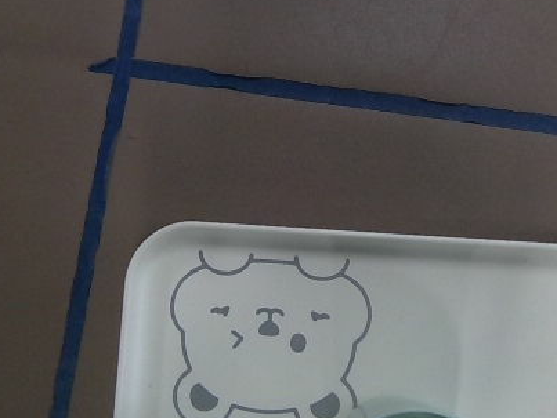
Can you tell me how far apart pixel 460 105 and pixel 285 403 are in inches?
7.06

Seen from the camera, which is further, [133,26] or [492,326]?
[133,26]

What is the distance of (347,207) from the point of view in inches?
13.09

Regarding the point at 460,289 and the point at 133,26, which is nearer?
the point at 460,289

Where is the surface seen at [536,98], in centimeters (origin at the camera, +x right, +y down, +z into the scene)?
(13.6, -5.8, 33.2)

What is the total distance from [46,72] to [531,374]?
30.0 centimetres

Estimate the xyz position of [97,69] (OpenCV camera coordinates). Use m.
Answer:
(-0.098, -0.076, 0.349)

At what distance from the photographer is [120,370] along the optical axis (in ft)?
1.047

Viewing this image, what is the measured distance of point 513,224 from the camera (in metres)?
0.326

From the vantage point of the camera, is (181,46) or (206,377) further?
(181,46)

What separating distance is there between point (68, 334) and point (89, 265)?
0.122 feet

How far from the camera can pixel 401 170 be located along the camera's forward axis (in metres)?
0.333

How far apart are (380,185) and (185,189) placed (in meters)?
0.103

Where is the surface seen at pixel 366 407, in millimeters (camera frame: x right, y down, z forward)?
(45, 100, 321)

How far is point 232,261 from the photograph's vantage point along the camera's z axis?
1.087ft

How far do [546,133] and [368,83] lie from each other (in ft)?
0.316

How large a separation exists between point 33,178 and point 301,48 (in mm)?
160

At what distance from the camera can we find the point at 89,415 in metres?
0.331

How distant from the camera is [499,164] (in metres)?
0.330

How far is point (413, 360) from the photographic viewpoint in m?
0.321

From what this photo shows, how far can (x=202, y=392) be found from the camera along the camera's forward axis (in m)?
0.326
